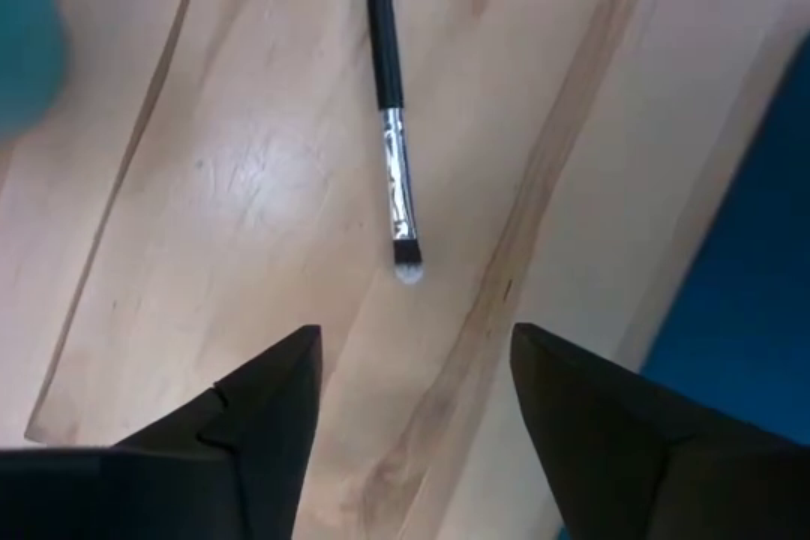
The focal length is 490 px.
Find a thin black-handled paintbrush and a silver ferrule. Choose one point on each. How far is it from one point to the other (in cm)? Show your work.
Thin black-handled paintbrush: at (408, 261), depth ≈ 15.6 cm
Silver ferrule: at (392, 114), depth ≈ 15.0 cm
Difference in the image plane ≈ 4.5 cm
Depth difference = 15.6 − 15.0 = 0.6 cm
Distance = √(difference in the image plane² + depth difference²) = √(4.5² + 0.6²) = 4.5 cm
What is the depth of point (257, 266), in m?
0.159
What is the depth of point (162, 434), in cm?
6.2
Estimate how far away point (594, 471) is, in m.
0.074
